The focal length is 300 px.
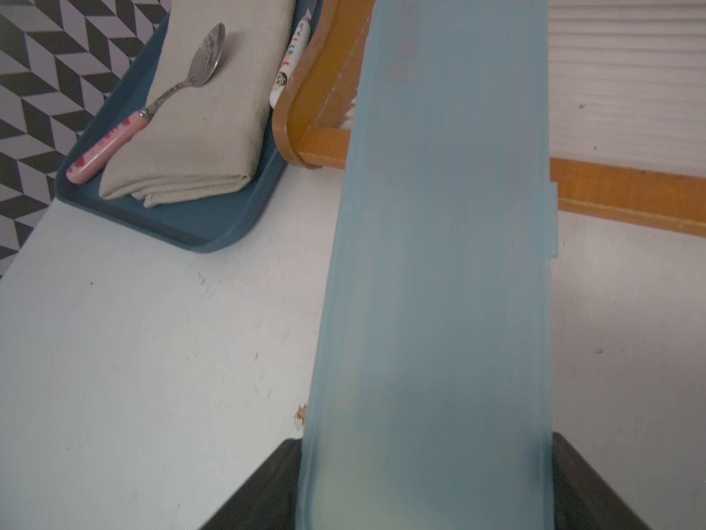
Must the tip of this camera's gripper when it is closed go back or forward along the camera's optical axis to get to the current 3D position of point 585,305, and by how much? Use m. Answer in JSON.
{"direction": "forward", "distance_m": 0.028}

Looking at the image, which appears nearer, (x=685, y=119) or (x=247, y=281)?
(x=685, y=119)

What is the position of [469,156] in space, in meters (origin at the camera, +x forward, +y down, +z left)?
(0.110, -0.039, -0.046)

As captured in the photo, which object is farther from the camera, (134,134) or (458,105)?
(134,134)

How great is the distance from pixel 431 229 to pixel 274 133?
0.429 ft

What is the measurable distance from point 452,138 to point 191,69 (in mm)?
279

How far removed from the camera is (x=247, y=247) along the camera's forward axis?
0.700 feet

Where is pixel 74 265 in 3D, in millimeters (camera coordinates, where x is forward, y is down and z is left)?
(283, 1, 226)

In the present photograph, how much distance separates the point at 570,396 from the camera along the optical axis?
111 mm

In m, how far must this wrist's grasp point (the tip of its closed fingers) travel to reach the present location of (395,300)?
0.044

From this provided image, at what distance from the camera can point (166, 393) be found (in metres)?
0.200

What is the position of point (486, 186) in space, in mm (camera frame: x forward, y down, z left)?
(106, -28, -51)

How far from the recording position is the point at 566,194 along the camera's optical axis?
0.116 m

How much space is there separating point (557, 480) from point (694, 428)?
0.081 meters

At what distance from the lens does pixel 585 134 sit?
0.448ft

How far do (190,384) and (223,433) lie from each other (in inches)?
1.55

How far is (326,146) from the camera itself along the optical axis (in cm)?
18.3

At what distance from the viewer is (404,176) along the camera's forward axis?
11.5 centimetres

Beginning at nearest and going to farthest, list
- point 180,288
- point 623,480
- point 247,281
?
point 623,480
point 247,281
point 180,288

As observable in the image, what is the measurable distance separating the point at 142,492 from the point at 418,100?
242 millimetres

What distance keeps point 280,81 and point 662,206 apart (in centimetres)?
24.5

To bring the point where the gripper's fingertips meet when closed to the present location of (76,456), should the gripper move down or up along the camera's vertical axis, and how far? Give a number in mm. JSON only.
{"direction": "down", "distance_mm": 59}

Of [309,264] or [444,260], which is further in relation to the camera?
[309,264]

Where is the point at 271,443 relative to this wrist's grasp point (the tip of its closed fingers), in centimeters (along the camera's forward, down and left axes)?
(6.7, 3.2, 6.0)

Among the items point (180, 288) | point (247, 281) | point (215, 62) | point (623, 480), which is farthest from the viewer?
point (215, 62)

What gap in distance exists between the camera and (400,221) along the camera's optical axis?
11.1cm

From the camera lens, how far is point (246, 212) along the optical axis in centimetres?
21.0
